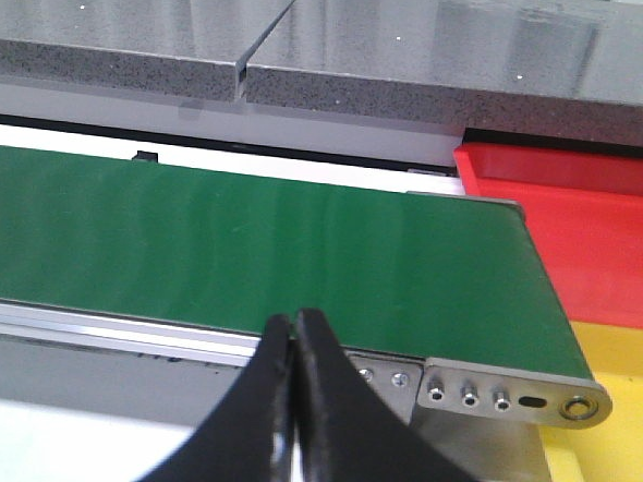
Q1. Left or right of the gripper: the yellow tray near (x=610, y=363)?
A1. right

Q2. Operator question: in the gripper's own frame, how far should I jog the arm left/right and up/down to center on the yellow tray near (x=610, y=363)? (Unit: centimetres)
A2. right 18.9, down 13.2

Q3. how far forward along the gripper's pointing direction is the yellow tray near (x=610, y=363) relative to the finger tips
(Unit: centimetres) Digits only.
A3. 17.7

